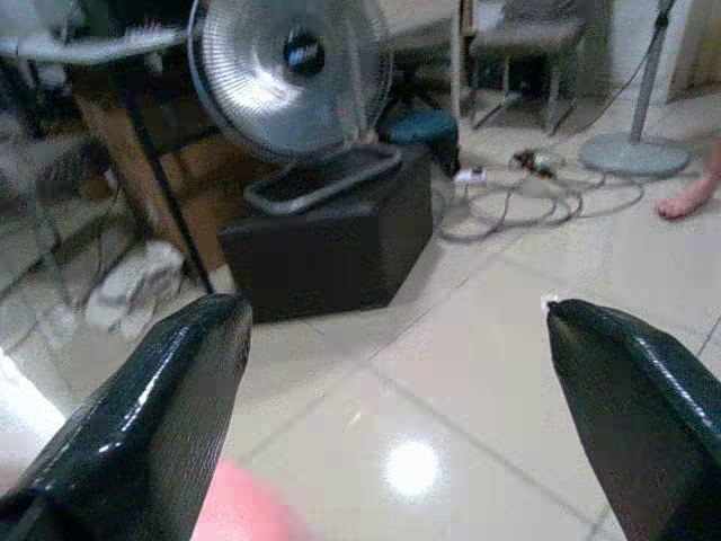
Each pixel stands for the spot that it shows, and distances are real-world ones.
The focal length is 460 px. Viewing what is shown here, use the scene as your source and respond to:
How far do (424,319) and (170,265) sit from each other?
72.0 centimetres

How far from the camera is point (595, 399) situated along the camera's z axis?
0.278 feet

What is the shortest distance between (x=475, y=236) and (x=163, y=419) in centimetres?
132.7

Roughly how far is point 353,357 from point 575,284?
22.69 inches

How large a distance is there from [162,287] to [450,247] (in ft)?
2.683

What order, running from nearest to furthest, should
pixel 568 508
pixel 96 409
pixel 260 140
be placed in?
pixel 96 409, pixel 568 508, pixel 260 140

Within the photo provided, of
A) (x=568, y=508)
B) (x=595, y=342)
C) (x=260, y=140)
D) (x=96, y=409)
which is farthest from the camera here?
(x=260, y=140)

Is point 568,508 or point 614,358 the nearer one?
point 614,358

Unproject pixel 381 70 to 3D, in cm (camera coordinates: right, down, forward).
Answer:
(4.0, -45.5, 103.4)

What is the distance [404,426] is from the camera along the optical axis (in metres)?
0.895

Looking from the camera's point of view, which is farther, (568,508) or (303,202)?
(303,202)

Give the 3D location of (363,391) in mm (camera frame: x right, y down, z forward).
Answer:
(-1, 252, 966)

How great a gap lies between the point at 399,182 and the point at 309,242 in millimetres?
262

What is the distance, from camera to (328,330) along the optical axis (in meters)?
1.111

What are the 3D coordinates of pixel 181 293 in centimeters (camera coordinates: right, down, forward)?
(-52.1, 6.3, 131.2)

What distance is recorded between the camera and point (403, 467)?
32.94 inches

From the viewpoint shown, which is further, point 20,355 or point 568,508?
point 20,355

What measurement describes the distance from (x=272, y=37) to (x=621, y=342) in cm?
100.4

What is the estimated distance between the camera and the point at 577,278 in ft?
3.745

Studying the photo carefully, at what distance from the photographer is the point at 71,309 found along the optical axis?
1.327m

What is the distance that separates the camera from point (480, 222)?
138.4cm

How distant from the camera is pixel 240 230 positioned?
3.281 feet

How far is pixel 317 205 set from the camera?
101.8 cm
